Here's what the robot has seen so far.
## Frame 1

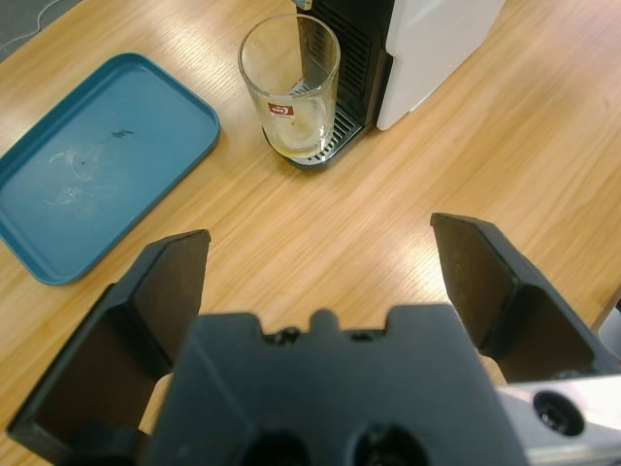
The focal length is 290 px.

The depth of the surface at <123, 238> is 0.287 m.
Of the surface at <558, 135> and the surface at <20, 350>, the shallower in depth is the surface at <20, 350>.
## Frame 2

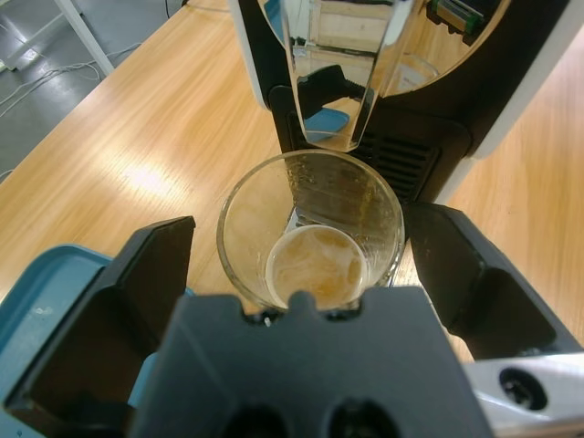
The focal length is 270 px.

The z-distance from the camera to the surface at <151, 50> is 0.360 m.
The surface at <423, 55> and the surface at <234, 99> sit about 0.271 m from each other.
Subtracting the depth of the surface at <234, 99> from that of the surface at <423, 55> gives -0.228 m.
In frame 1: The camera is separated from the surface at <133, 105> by 0.318 m.
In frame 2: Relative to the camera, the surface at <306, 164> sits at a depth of 0.120 m.
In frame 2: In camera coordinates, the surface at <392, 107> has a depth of 0.100 m.
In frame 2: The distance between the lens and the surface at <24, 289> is 0.218 m.
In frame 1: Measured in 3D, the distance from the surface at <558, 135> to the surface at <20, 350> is 0.585 m.
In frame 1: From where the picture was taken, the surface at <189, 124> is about 0.311 m away.
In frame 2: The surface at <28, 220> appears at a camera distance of 0.256 m.
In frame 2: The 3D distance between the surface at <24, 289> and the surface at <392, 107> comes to 0.301 m.
